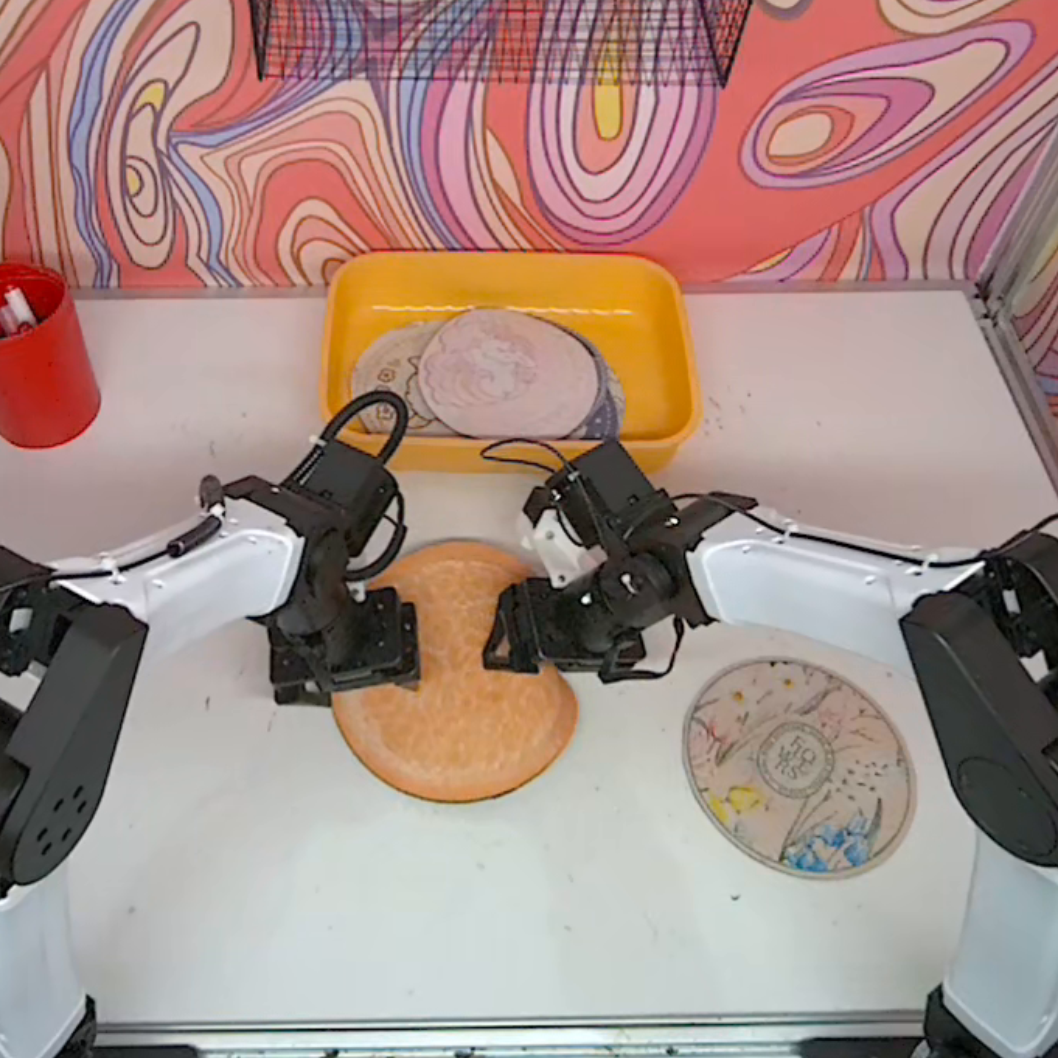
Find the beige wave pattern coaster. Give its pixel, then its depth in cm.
(793, 765), 89.8 cm
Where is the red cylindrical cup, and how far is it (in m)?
(22, 331), 1.017 m
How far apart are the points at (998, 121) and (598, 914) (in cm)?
83.4
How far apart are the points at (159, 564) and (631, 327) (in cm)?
71.8
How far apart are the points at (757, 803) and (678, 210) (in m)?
0.60
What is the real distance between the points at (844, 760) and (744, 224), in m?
0.56
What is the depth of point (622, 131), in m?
1.12
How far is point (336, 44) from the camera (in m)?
1.04
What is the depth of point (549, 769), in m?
0.89
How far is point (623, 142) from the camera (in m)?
1.14
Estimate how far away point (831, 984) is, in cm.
81.9
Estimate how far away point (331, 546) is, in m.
0.72
